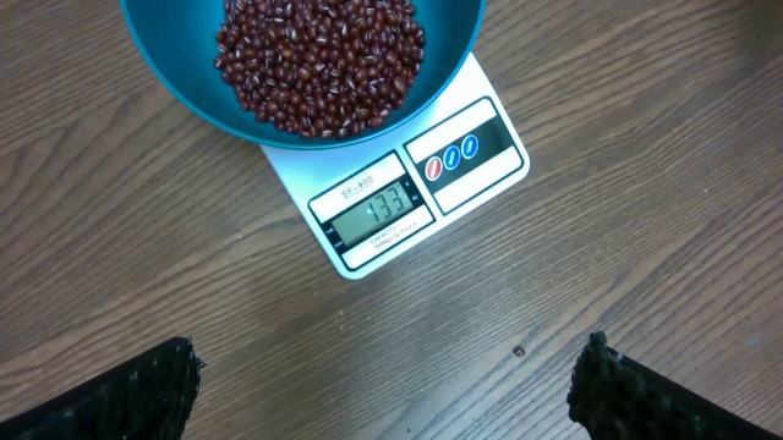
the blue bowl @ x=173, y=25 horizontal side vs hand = left
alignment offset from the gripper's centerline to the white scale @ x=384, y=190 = left by 0.5 centimetres, down by 2.5 centimetres
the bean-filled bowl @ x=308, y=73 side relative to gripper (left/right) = left
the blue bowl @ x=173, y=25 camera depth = 20.5 centimetres
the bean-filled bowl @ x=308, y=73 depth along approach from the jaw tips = 16.2 centimetres
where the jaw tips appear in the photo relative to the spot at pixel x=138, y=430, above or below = above
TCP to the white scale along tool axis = 17.5 centimetres
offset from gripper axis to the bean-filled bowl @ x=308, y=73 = left by 4.6 centimetres, up by 4.9 centimetres
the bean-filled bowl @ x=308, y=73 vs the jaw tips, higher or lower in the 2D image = higher
